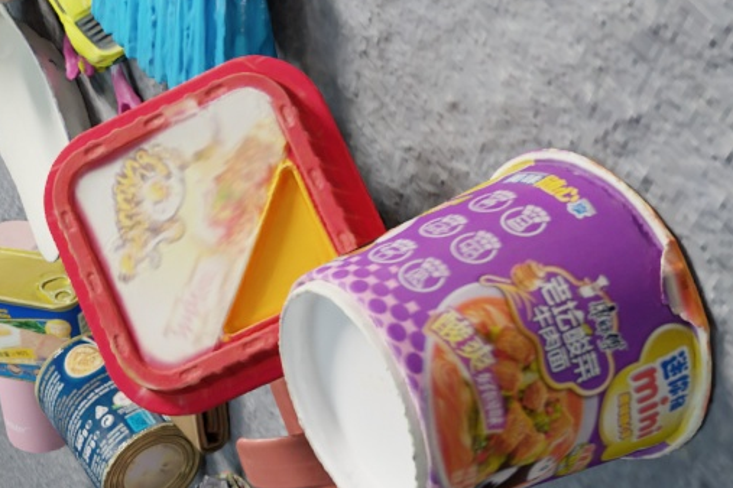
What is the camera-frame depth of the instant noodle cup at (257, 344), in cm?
53.4
